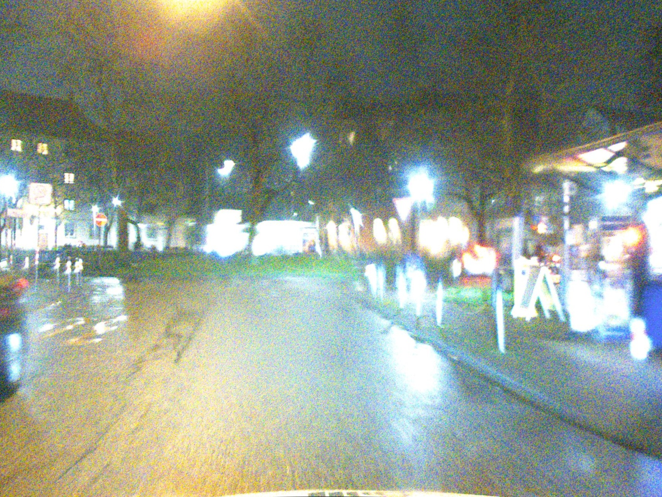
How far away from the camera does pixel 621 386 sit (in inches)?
249

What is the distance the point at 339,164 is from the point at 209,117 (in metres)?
6.81

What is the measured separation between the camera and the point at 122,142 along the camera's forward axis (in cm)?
3288

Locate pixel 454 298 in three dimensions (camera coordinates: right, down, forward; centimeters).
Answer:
(314, 121, 1697)

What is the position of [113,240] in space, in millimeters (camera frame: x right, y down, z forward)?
(-10628, -363, 32576)

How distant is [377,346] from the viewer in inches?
402

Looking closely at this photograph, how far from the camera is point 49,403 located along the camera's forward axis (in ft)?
21.0

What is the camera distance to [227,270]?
31.7m

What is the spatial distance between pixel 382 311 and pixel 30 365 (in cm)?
899

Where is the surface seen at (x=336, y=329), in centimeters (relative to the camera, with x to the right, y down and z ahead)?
(9, 134, 1163)

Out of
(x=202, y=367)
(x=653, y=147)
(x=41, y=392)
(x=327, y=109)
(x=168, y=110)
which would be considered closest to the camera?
(x=41, y=392)

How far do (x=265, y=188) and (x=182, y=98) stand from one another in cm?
588

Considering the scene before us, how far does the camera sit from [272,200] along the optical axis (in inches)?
1255

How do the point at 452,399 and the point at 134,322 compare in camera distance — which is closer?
the point at 452,399

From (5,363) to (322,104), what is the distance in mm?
25829

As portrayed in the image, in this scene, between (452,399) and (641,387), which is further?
(452,399)

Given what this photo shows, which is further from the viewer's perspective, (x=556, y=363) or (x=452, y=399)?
(x=556, y=363)

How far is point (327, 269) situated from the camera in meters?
32.1

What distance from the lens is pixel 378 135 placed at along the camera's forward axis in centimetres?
1960

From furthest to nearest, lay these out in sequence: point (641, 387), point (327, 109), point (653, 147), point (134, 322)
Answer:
point (327, 109), point (134, 322), point (653, 147), point (641, 387)

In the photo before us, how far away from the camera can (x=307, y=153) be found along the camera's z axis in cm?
3445

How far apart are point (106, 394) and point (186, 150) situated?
27.7 meters

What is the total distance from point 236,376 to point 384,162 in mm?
16460
